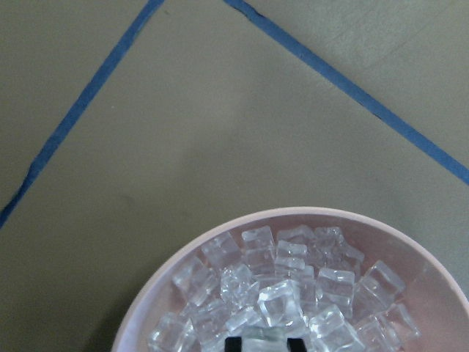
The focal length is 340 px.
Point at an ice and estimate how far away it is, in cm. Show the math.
Location: (334, 284)
Edge pixels: (316, 291), (353, 294)
Span in pixels = sqrt((353 - 316)^2 + (294 - 291)^2) = 37 px
Physical span ≈ 2.4 cm
Distance = focal length * physical span / span in pixels = 340 * 2.4 / 37 = 22.1 cm
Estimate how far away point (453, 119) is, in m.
0.274
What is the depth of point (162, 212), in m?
0.268
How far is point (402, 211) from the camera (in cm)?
27.5
